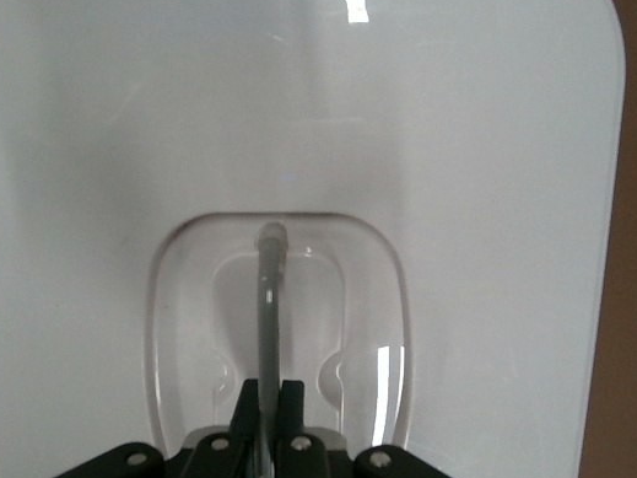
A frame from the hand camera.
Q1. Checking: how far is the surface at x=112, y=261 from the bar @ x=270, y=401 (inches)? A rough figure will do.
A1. About 3 inches

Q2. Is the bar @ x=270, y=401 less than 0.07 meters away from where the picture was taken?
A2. No

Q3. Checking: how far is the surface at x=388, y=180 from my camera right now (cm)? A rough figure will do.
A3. About 16 centimeters

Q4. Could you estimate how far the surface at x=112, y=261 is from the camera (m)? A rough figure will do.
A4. About 0.16 meters

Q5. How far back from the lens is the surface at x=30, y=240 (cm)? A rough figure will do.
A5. About 16 centimeters

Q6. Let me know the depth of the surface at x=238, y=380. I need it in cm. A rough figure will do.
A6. About 18 centimeters

